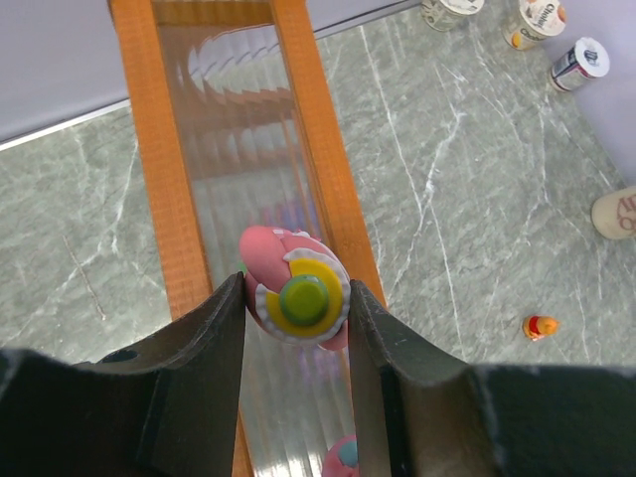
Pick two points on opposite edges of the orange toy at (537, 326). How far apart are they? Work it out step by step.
Actual size ~ 4.7 cm
Endpoints: (523, 332), (555, 319)
Size in the image = sqrt((555 - 523)**2 + (332 - 319)**2) = 35 px
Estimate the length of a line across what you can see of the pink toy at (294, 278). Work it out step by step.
Actual size ~ 3.9 cm
Endpoints: (290, 343), (297, 232)
Size in the image = sqrt((297 - 290)**2 + (343 - 232)**2) = 111 px
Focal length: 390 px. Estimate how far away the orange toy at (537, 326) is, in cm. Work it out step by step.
Distance = focal length * actual size / size in the image = 390 * 4.7 / 35 = 52.4 cm
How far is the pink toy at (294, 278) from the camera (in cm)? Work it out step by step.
Distance = focal length * actual size / size in the image = 390 * 3.9 / 111 = 13.7 cm
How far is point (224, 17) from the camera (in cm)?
22.3
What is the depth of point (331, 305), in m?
0.134
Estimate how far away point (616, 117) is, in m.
0.689
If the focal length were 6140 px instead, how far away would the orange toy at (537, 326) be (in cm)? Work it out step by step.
Distance = focal length * actual size / size in the image = 6140 * 4.7 / 35 = 824.5 cm
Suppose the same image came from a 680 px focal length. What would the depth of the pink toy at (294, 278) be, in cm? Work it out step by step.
Distance = focal length * actual size / size in the image = 680 * 3.9 / 111 = 23.9 cm
